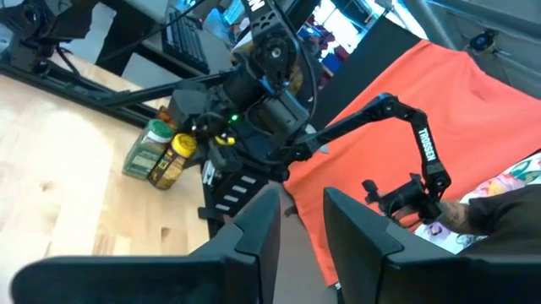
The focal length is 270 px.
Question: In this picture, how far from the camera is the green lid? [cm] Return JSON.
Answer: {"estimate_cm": 46}

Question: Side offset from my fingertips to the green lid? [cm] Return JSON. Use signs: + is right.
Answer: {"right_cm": -20}

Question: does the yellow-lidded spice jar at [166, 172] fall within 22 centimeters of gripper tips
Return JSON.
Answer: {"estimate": false}

